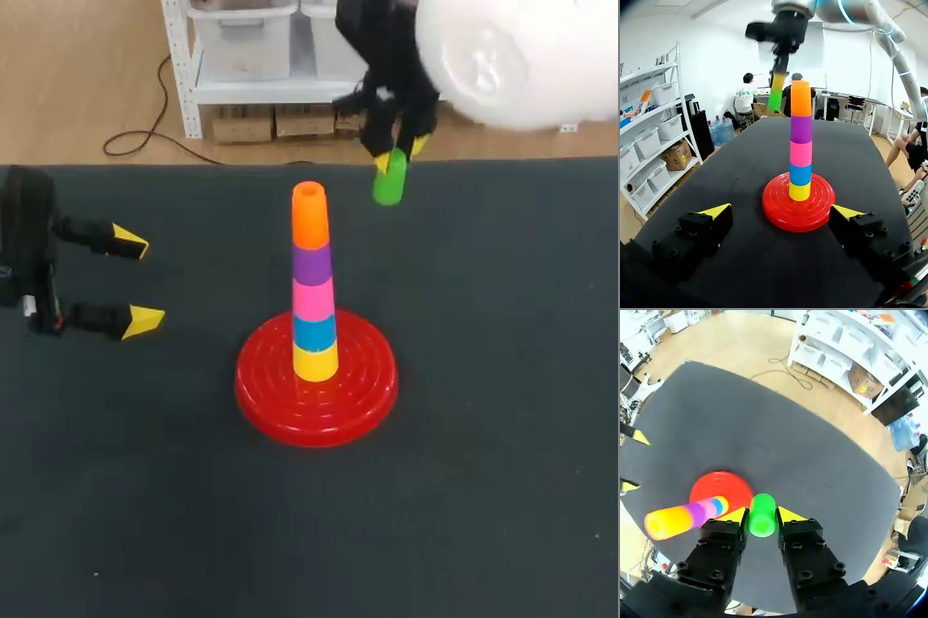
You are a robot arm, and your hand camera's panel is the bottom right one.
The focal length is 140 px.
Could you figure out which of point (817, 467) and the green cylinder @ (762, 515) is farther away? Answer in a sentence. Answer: The farther one is point (817, 467).
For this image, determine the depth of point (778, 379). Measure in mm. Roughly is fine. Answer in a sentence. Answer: It's 1273 millimeters away.
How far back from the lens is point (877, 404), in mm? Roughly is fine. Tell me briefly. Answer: Looks like 1050 millimeters.
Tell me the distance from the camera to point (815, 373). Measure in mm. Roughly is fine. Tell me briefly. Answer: 1247 millimeters or so.
